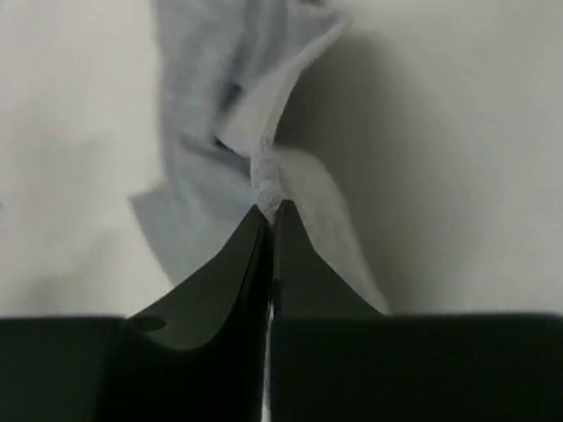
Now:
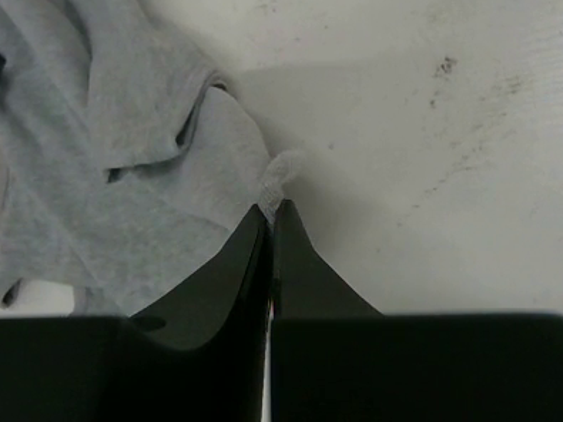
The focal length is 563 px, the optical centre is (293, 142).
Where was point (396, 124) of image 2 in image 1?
[446, 0]
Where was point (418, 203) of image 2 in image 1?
[477, 71]
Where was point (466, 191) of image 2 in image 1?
[524, 47]
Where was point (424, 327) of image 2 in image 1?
on the gripper
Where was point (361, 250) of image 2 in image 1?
[428, 132]
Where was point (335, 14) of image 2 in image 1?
out of view
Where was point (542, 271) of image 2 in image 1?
out of view
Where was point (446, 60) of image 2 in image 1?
out of view
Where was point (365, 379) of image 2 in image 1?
on the gripper
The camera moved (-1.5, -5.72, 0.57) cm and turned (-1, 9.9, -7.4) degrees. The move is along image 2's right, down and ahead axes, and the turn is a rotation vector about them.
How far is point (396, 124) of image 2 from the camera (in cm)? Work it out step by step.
Match in image 1: (446, 0)
Lens distortion: small
Without the rotation = (446, 0) rotated by (1, -9.9, 7.4) degrees = (363, 9)
Parallax in y = 9 − 124 = -115 px
Pixels from centre = 9 − 142 = -133 px
Depth = (focal length × move down − pixels from centre × move ahead) / parallax = (563 × (-5.72) − (-133) × 0.57) / (-115) = (-3220.36 − (-75.81)) / (-115) = -3144.55 / (-115) = 27.3 cm
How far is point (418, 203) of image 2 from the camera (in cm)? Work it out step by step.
Match in image 1: (477, 71)
Lens distortion: small
Without the rotation = (477, 71) rotated by (1, -9.9, 7.4) degrees = (382, 81)
Parallax in y = 81 − 203 = -122 px
Pixels from centre = 81 − 142 = -61 px
Depth = (focal length × move down − pixels from centre × move ahead) / parallax = (563 × (-5.72) − (-61) × 0.57) / (-122) = (-3220.36 − (-34.77)) / (-122) = -3185.59 / (-122) = 26.1 cm
